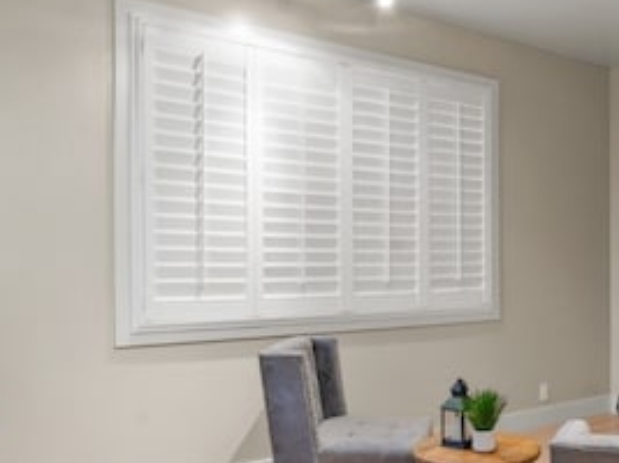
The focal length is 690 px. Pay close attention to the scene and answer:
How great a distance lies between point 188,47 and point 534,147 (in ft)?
7.97

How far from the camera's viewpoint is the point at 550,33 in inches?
176

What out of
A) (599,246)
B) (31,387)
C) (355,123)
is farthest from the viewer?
(599,246)

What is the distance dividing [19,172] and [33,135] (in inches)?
6.8

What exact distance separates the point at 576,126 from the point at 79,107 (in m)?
3.34

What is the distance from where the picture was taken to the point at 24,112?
3359mm

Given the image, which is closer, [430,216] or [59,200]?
[59,200]

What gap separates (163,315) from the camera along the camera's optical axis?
3524mm

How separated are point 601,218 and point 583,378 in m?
1.25

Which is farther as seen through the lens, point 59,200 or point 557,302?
point 557,302

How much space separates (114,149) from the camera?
349 cm

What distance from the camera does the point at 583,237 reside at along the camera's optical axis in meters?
4.92

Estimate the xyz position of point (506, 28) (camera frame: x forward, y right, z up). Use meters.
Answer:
(4.45, 1.30, 1.34)

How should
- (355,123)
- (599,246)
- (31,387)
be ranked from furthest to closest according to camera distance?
(599,246) → (355,123) → (31,387)

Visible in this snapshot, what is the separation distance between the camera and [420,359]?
4.22 meters

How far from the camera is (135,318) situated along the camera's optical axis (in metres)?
3.48

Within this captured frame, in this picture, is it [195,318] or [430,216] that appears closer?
[195,318]

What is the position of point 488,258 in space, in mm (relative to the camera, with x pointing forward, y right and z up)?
(4496, 1203, -177)

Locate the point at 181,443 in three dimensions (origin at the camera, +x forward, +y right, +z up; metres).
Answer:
(3.56, -0.60, -1.05)

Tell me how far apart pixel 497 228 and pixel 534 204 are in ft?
1.33

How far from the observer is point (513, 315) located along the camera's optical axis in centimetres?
459

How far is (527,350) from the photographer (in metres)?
4.62

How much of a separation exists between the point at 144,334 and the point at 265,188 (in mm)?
942
